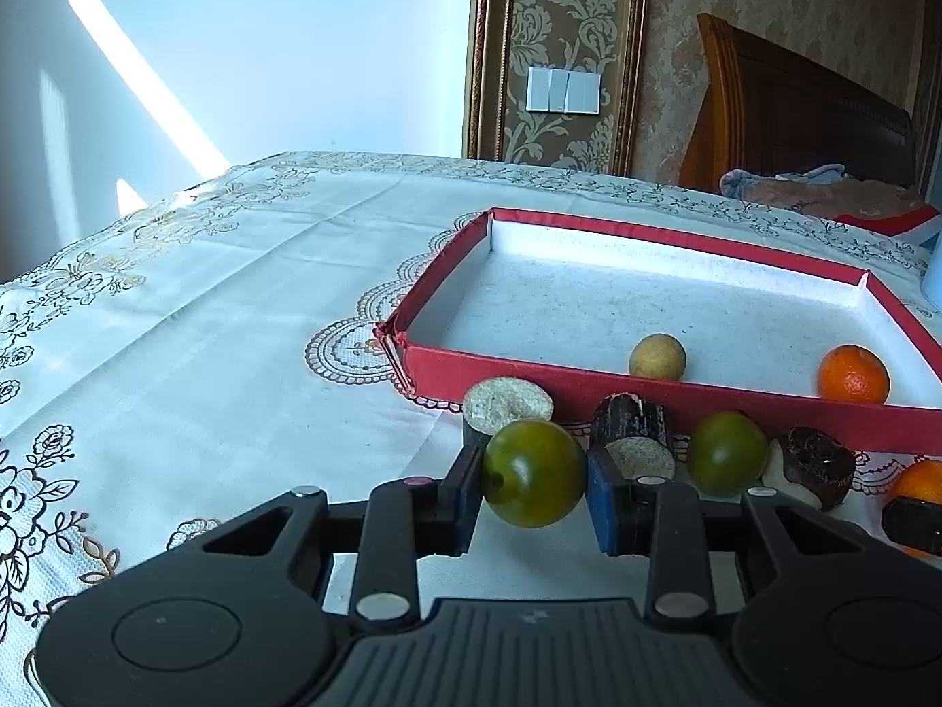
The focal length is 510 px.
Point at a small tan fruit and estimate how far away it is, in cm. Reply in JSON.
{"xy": [656, 356], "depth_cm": 24.0}
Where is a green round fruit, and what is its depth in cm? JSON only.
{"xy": [535, 472], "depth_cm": 13.4}
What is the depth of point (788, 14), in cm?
124.6
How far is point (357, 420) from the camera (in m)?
0.216
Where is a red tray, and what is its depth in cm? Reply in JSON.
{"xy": [675, 389], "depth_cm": 20.3}
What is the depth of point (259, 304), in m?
0.295
